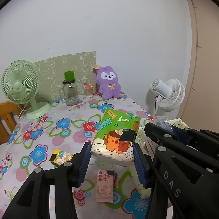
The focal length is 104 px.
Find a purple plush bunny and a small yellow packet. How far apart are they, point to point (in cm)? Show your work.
Purple plush bunny: at (108, 82), depth ≈ 57.2 cm
Small yellow packet: at (61, 157), depth ≈ 25.7 cm
Gap across the image ≈ 34.1 cm
Depth gap = 57.2 - 25.7 = 31.5 cm
Distance = √(gap across the image² + depth gap²) = √(34.1² + 31.5²) = 46.4 cm
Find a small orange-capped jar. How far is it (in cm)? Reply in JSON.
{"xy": [88, 91], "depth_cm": 59.7}
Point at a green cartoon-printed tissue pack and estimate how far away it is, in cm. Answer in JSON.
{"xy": [118, 134], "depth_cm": 12.1}
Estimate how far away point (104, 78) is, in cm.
57.3
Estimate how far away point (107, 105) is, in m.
0.54
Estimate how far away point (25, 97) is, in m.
0.35
